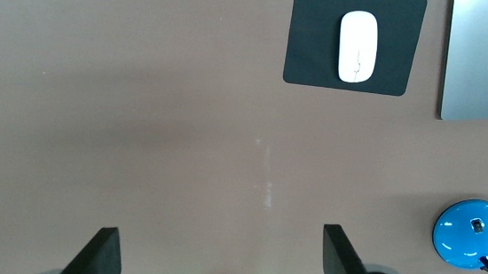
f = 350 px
the depth at the mouse in centimeters?

52.8 centimeters.

How far do you have to raise or lower the gripper, in its own frame, to point straight at the mouse in centimeters?

Up: 14.6 centimeters.

Is the mouse left or right of the robot hand?

Right.

